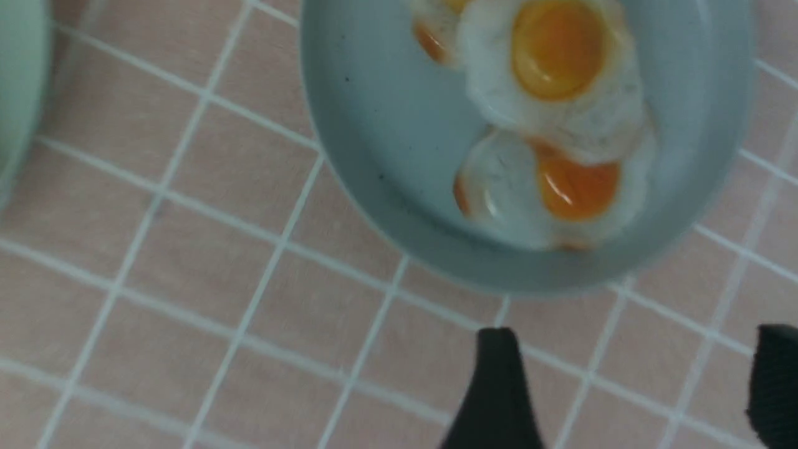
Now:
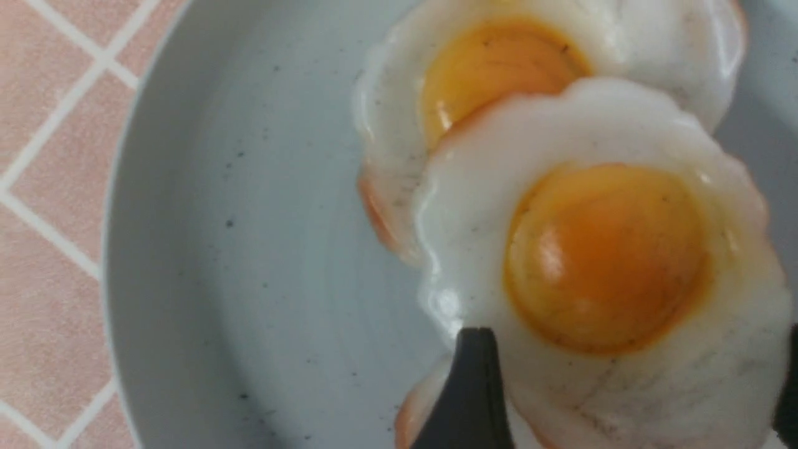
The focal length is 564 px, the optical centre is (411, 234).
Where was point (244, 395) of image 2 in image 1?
[381, 176]
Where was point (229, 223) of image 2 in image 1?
[347, 79]
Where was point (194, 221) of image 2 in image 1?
[328, 81]
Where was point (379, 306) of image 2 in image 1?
[441, 107]
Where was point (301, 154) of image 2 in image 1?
[376, 30]
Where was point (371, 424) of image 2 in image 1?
[453, 175]
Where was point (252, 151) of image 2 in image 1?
[349, 34]
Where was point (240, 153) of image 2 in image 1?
[343, 36]
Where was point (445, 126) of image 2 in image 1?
out of view
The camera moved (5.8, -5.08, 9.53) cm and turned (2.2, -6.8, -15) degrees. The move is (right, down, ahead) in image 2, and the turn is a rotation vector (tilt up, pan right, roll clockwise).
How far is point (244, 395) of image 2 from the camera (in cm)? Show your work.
In image 1: (381, 176)
Lens distortion: small
With the camera's turn undone = (381, 176) rotated by (-2.2, 6.8, 15) degrees = (460, 200)
Shift in x = 460 - 244 = 216 px
Pixels from centre = 460 - 411 = 49 px
Depth = (focal length * move right - pixels from centre * move ahead) / shift = (564 * 5.8 - 49 * 9.53) / 216 = (3271.2 - 466.97) / 216 = 2804.23 / 216 = 13.0 cm
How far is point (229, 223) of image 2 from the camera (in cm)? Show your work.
In image 1: (347, 79)
Lens distortion: small
With the camera's turn undone = (347, 79) rotated by (-2.2, 6.8, 15) degrees = (453, 100)
Shift in x = 453 - 229 = 224 px
Pixels from centre = 453 - 411 = 42 px
Depth = (focal length * move right - pixels from centre * move ahead) / shift = (564 * 5.8 - 42 * 9.53) / 224 = (3271.2 - 400.26) / 224 = 2870.94 / 224 = 12.8 cm
